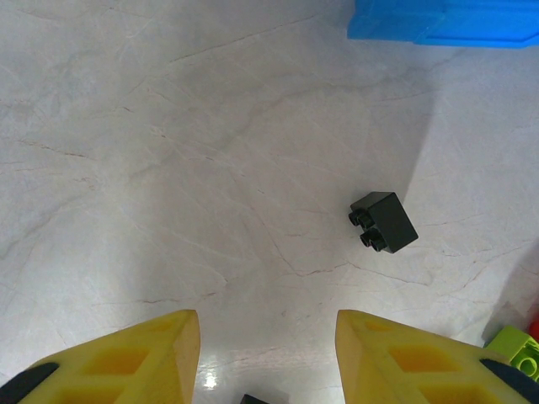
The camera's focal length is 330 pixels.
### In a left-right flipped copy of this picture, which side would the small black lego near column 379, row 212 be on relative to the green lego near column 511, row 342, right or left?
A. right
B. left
A

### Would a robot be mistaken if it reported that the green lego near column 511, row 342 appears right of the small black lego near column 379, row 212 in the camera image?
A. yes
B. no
B

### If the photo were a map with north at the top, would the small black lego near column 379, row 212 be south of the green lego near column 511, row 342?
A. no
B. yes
A

